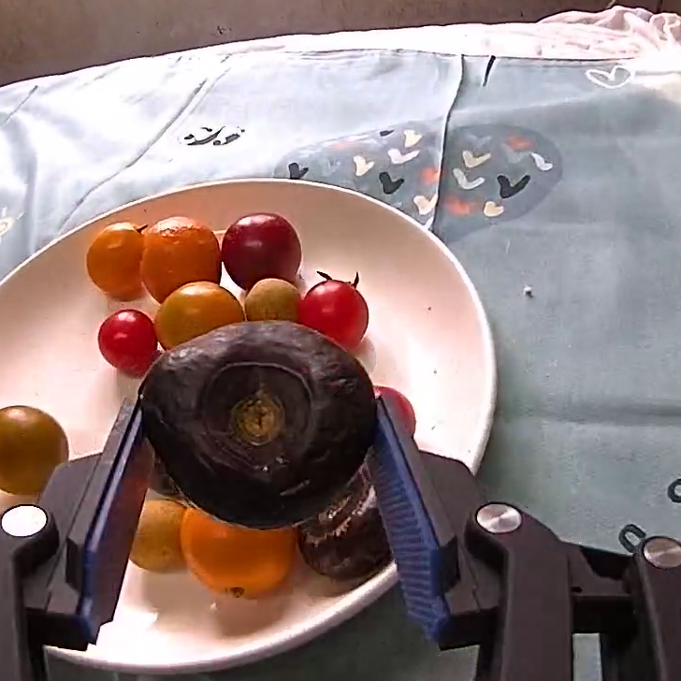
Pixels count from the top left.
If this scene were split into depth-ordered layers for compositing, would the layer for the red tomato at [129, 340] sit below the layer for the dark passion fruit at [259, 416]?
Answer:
yes
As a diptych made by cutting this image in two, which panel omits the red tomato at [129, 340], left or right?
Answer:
right
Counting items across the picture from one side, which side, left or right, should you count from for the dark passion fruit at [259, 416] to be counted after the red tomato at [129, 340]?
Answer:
left
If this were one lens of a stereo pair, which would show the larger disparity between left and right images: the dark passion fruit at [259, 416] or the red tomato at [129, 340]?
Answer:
the dark passion fruit
